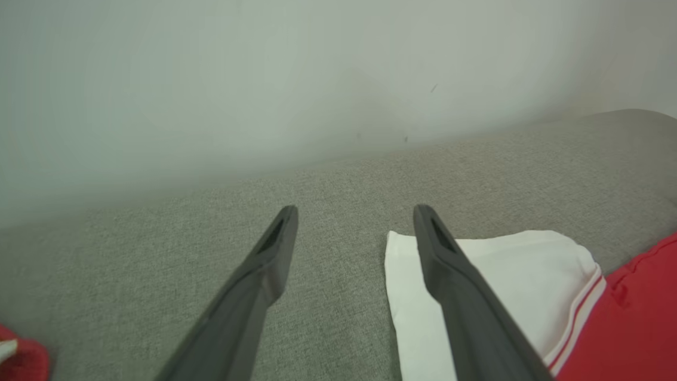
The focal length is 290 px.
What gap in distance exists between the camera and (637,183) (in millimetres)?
310

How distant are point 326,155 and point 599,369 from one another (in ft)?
1.237

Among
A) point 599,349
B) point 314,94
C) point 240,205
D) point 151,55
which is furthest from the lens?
point 314,94

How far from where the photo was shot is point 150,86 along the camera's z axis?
310 millimetres

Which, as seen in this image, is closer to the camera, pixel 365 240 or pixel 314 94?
pixel 365 240

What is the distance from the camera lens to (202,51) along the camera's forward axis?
30.8 centimetres

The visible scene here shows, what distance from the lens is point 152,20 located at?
278 mm

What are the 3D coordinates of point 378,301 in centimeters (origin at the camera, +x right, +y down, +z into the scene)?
(2.6, 7.1, 17.9)

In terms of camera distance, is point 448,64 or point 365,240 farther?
point 448,64

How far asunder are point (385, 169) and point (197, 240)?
189 mm

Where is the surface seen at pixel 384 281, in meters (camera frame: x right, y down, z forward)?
(0.031, 0.062, 0.191)

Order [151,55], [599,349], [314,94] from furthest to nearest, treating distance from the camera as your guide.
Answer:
[314,94]
[151,55]
[599,349]

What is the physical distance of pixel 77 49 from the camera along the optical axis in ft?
0.882

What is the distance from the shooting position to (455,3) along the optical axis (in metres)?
0.373

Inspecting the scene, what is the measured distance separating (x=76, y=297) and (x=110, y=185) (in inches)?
8.83

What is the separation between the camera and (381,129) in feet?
1.473

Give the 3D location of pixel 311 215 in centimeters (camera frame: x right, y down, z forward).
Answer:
(-2.1, 2.1, 24.0)

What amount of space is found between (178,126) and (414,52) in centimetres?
31.8

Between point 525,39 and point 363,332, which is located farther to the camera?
point 525,39

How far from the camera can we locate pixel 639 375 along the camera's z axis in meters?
0.149

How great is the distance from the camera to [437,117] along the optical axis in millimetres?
469

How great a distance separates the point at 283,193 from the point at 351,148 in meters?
0.209

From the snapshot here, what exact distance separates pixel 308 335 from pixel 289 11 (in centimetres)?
31.8
